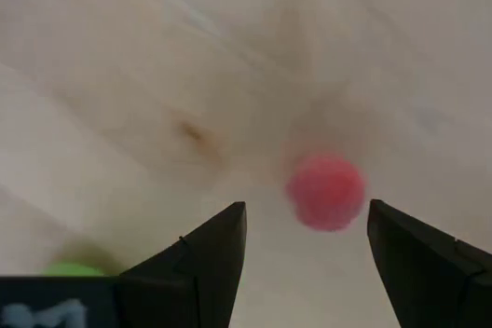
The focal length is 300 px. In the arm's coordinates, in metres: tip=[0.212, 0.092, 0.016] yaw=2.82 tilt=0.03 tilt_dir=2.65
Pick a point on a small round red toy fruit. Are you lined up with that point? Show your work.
Small round red toy fruit: at (327, 190)
Where the gripper would land: (298, 178)
Error right in the picture ~ 0.014 m
Error up in the picture ~ -0.007 m
Picture right, in the arm's axes = (cos(yaw), sin(yaw)) = (cos(2.82), sin(2.82)) = (-0.949, 0.316)
Picture up, in the arm's axes = (-sin(yaw), cos(yaw)) = (-0.316, -0.949)
Move = error right * picture right + error up * picture up = 0.014 * (-0.949, 0.316) + (-0.007) * (-0.316, -0.949) = (-0.011, 0.011) m
New position = tip + move = (0.212, 0.092) + (-0.011, 0.011) = (0.201, 0.103) m
Distance to move = sqrt((-0.011)**2 + 0.011**2) = 0.016 m
Lined up (within 0.02 m)? 0.016 < 0.02, so yes
